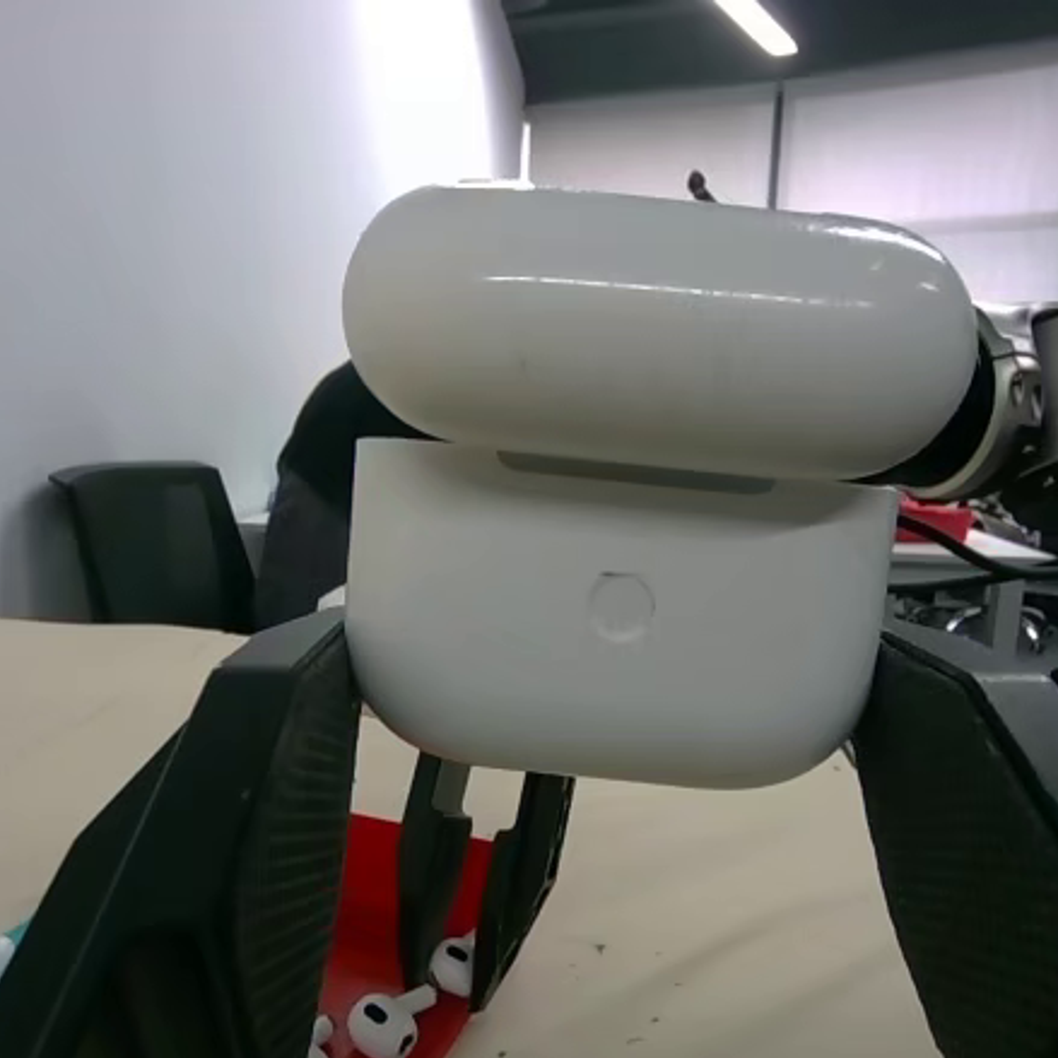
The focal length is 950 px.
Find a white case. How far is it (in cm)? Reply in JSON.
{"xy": [637, 519], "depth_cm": 8.6}
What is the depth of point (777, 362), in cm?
7.4
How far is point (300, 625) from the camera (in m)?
0.09
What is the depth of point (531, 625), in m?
0.09
